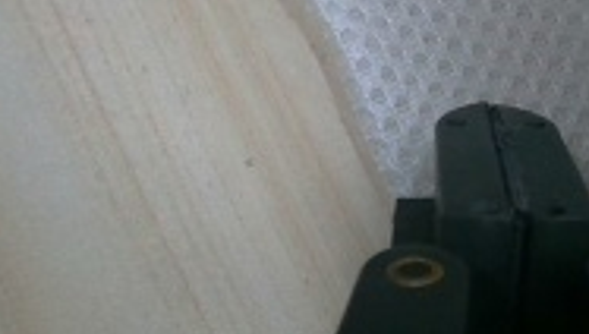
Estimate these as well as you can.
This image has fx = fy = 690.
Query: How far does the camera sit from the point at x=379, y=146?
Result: 10.7 centimeters.
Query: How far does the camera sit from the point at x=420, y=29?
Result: 10.2 centimeters.
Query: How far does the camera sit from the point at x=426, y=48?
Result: 10.2 centimeters.
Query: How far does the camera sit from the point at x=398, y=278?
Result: 5.8 centimeters.
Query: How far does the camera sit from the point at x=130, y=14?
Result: 12.2 centimeters.
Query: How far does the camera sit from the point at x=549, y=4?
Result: 9.9 centimeters.
